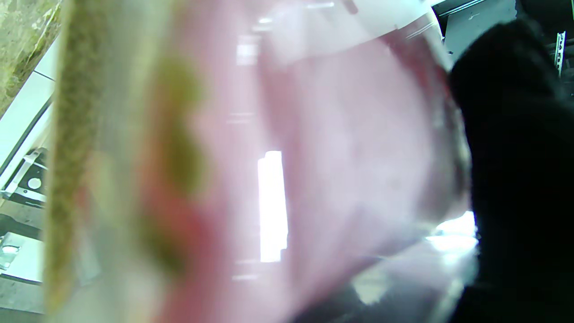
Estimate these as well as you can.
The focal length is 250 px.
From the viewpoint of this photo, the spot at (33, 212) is 0.47 meters away.
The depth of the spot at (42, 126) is 0.48 meters.
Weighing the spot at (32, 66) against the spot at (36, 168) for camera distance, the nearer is the spot at (32, 66).
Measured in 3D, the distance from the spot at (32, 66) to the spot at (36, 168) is 0.20 meters.
